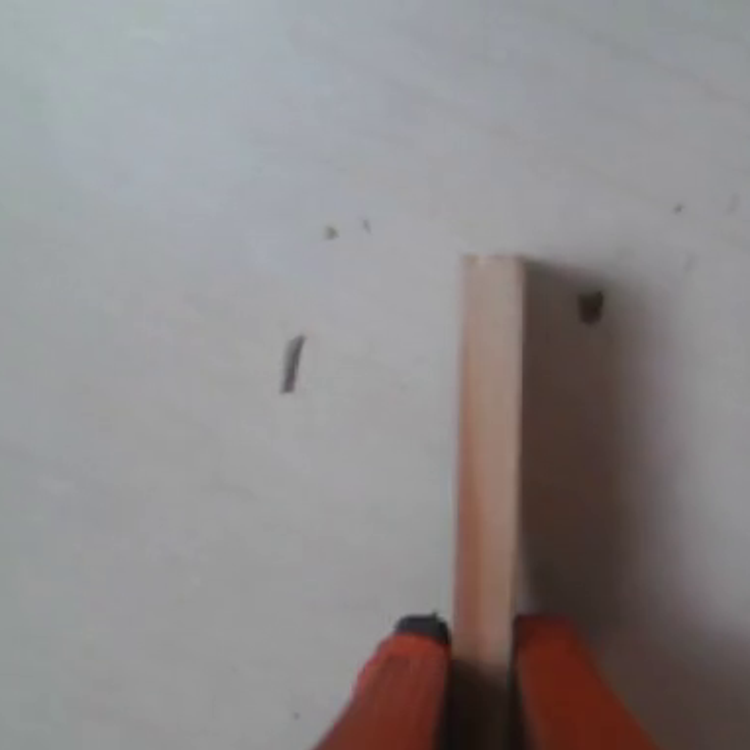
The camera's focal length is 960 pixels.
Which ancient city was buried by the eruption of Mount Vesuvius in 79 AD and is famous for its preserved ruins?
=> Pompeii
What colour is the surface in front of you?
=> Pale grey or off-white
How much space is there between your fingertips and the wooden stick near <491, 450>? Use mm. Digits only.
=> 35
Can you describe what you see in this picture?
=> My gripper's two fingers are holding a piece of wood over a pale surface with a few small dark bits or marks on it.
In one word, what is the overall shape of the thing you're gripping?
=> Rectangular
